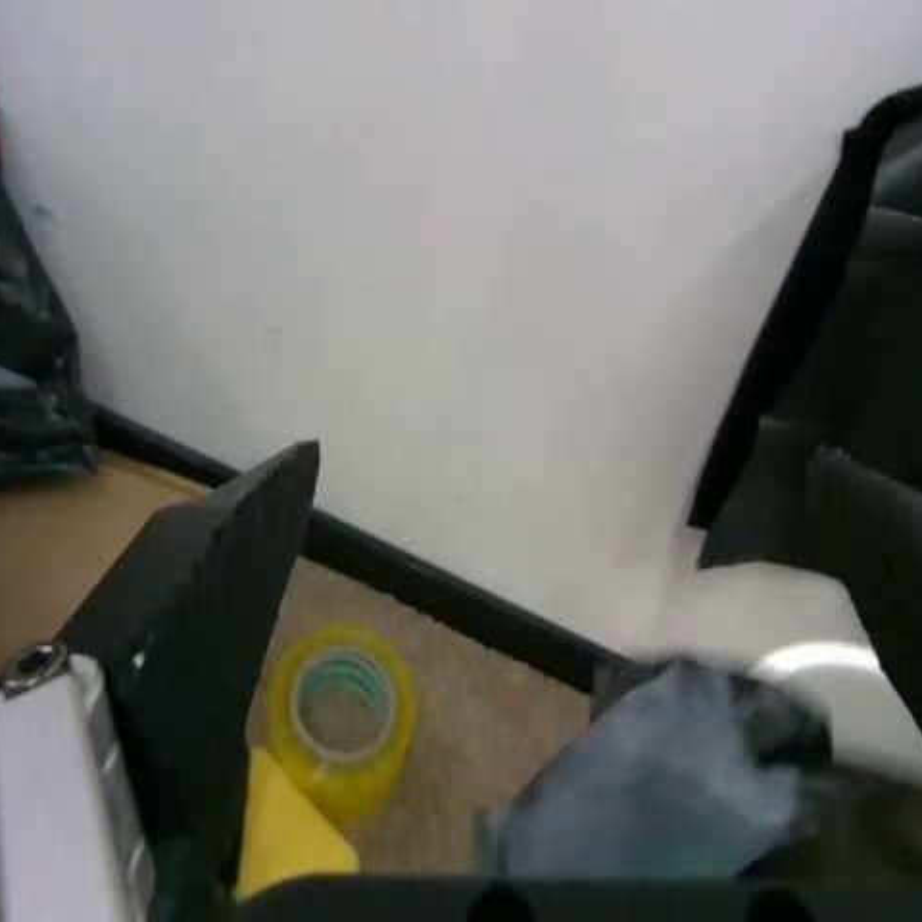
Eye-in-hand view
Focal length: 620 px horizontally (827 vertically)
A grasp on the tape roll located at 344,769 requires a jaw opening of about 11.7 centimeters.
